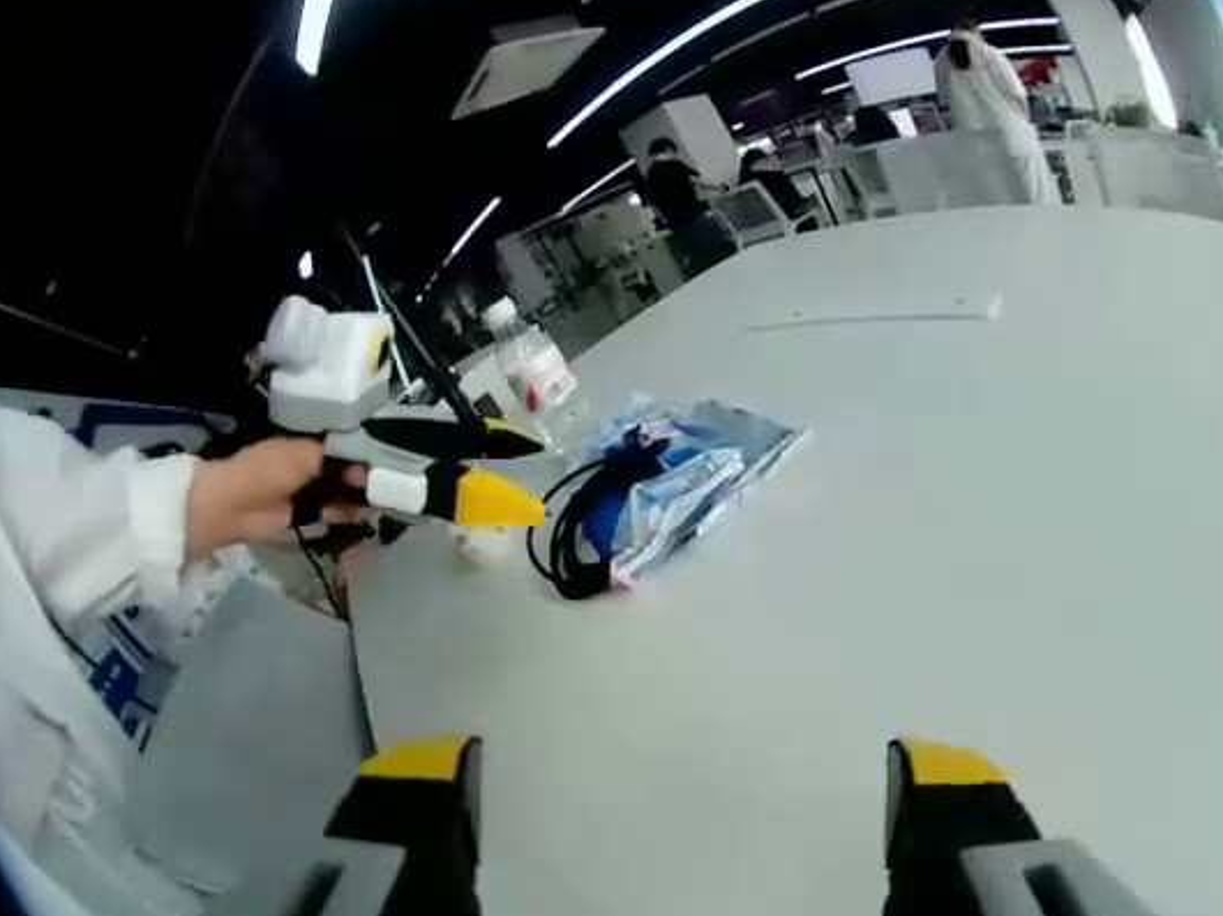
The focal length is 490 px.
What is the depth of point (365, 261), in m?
0.563
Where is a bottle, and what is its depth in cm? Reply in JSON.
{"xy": [529, 358], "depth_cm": 41.9}
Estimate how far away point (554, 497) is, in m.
0.437
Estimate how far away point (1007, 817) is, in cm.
6.1
